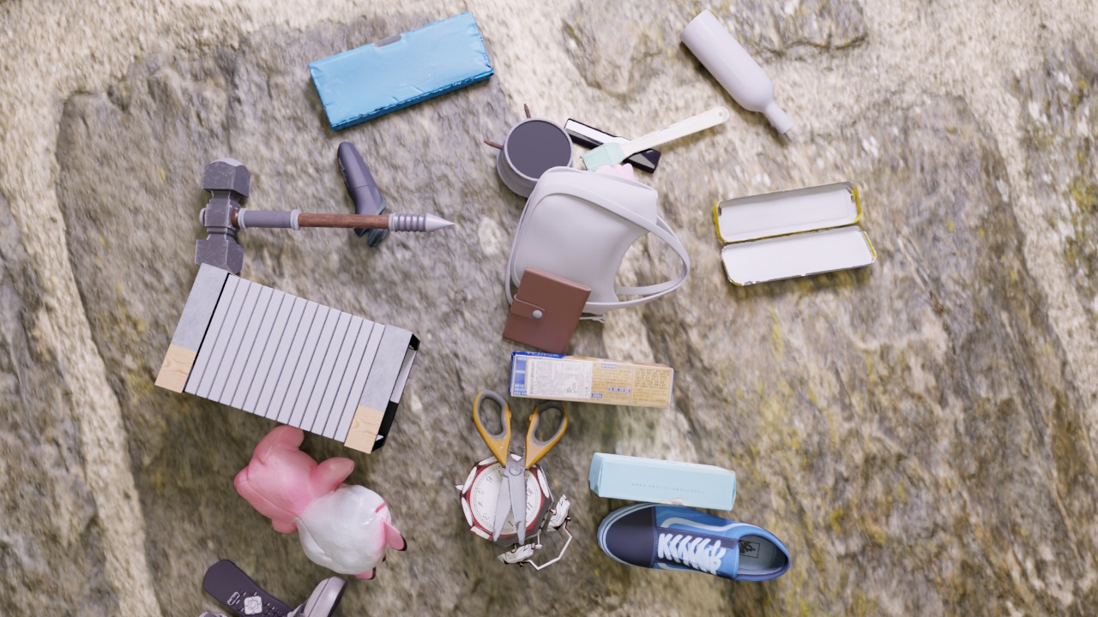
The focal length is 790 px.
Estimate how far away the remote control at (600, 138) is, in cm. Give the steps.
Edges: (564, 128), (658, 163)
Physical size across the line of sight ~ 13.7 cm
Size in pixels = sqrt((658 - 564)**2 + (163 - 128)**2) = 100 px
Depth = focal length * physical size / size in pixels = 790 * 13.7 / 100 = 108.2 cm
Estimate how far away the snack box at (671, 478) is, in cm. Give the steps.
Edges: (589, 473), (735, 490)
Physical size across the line of sight ~ 18.8 cm
Size in pixels = sqrt((735 - 589)**2 + (490 - 473)**2) = 147 px
Depth = focal length * physical size / size in pixels = 790 * 18.8 / 147 = 101.0 cm
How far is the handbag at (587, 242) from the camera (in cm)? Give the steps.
Edges: (508, 261), (690, 262)
Physical size across the line of sight ~ 23.3 cm
Size in pixels = sqrt((690 - 508)**2 + (262 - 261)**2) = 182 px
Depth = focal length * physical size / size in pixels = 790 * 23.3 / 182 = 101.1 cm
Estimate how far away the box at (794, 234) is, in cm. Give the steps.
Edges: (717, 239), (861, 216)
Physical size across the line of sight ~ 19.8 cm
Size in pixels = sqrt((861 - 717)**2 + (239 - 216)**2) = 146 px
Depth = focal length * physical size / size in pixels = 790 * 19.8 / 146 = 107.1 cm
